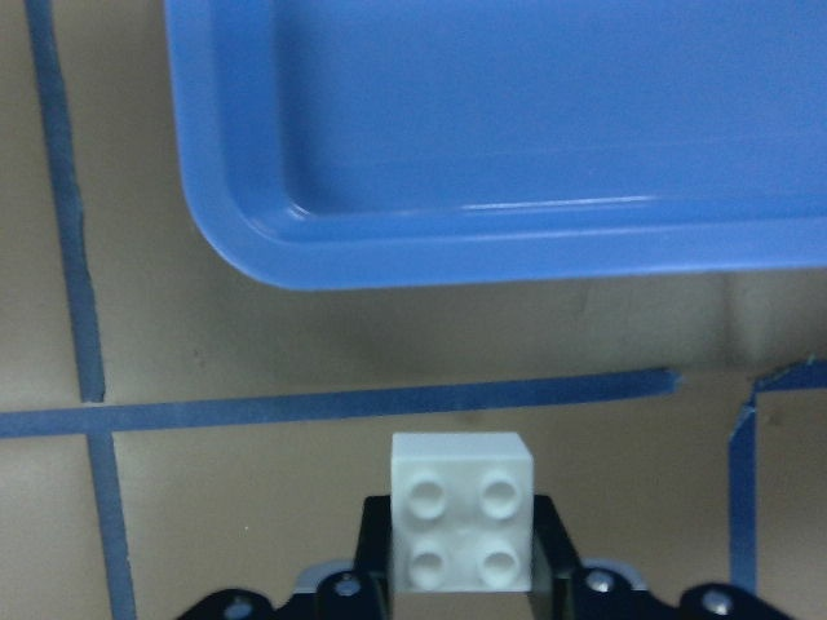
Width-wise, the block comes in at 0.033 m.
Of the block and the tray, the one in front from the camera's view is the block.
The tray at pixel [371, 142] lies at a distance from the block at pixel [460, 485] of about 0.126 m.
